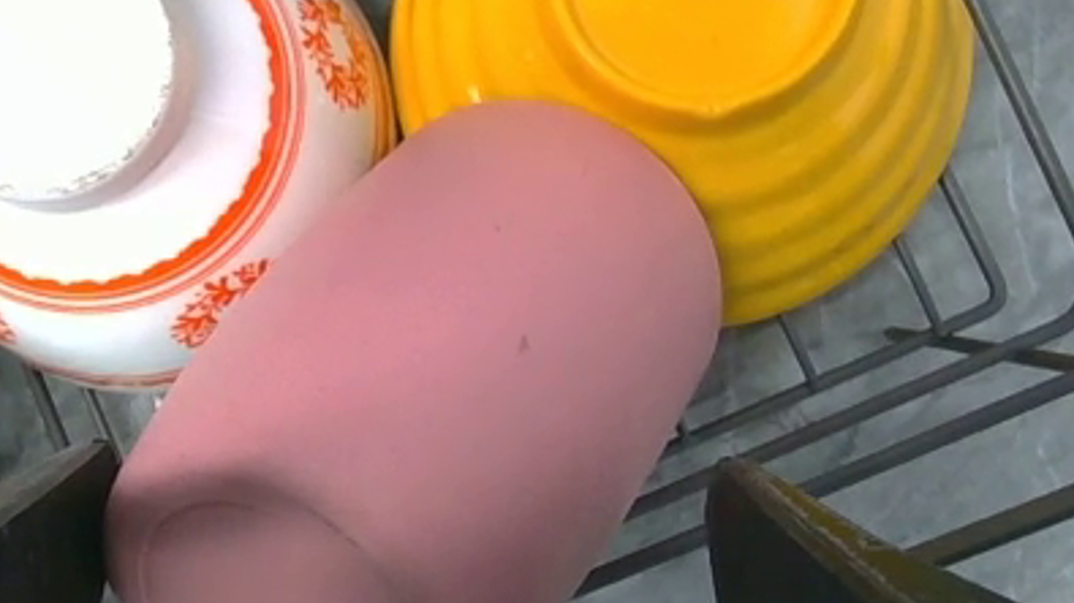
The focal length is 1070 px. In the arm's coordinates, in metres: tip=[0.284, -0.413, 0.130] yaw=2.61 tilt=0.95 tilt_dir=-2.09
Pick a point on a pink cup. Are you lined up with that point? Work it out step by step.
Pink cup: at (411, 438)
Where the gripper would land if it went straight down: (410, 477)
Offset right in the picture ≈ 0.001 m
Offset up in the picture ≈ 0.005 m
Picture right, in the arm's axes = (cos(yaw), sin(yaw)) = (cos(2.61), sin(2.61)) = (-0.862, 0.507)
Picture up, in the arm's axes = (-sin(yaw), cos(yaw)) = (-0.507, -0.862)
Move = offset right × picture right + offset up × picture up = 0.001 × (-0.862, 0.507) + 0.005 × (-0.507, -0.862) = (-0.003, -0.004) m
New position = tip + move = (0.284, -0.413) + (-0.003, -0.004) = (0.281, -0.417) m
Distance to move = √((-0.003)² + (-0.004)²) = 0.005 m
Lined up (within 0.02 m)? 0.005 < 0.02, so yes
